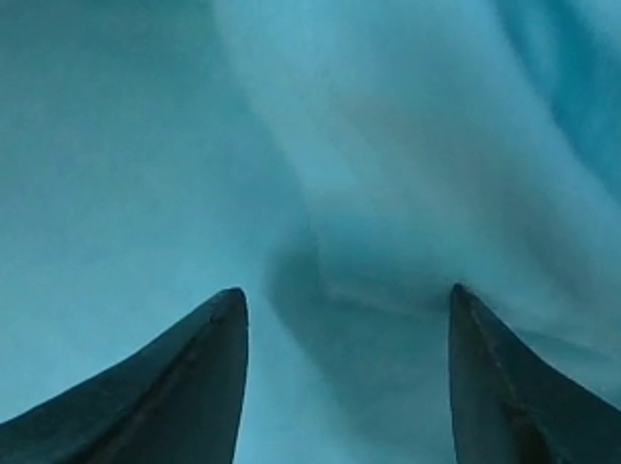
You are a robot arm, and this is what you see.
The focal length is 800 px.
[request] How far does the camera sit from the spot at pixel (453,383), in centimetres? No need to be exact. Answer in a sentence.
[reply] I'd say 14 cm.
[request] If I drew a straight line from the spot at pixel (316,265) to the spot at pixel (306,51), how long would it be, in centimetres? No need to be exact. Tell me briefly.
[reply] 4 cm or so.
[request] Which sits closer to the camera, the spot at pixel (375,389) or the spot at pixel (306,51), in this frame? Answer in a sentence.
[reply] The spot at pixel (306,51) is in front.
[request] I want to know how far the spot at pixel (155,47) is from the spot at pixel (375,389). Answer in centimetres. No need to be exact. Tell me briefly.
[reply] Somewhere around 8 cm.
